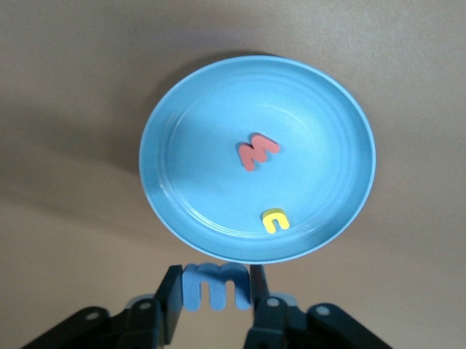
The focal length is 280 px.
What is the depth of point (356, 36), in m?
0.207
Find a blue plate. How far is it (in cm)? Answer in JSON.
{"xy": [211, 201], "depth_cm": 27.6}
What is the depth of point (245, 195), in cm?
27.1
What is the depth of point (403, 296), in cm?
33.3
